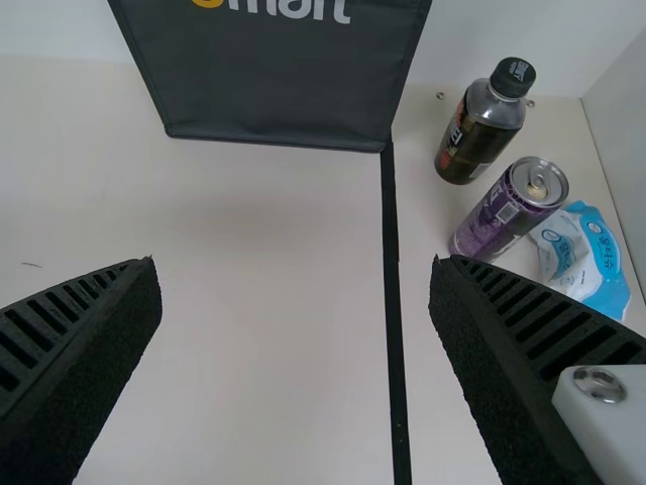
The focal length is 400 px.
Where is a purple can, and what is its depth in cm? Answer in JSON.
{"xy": [532, 187], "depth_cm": 35.4}
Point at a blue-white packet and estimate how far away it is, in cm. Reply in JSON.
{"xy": [579, 255], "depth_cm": 42.9}
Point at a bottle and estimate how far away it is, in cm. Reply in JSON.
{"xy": [488, 118], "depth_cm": 42.3}
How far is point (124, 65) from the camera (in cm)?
57.4
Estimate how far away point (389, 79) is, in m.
0.435
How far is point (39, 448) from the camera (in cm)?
6.4
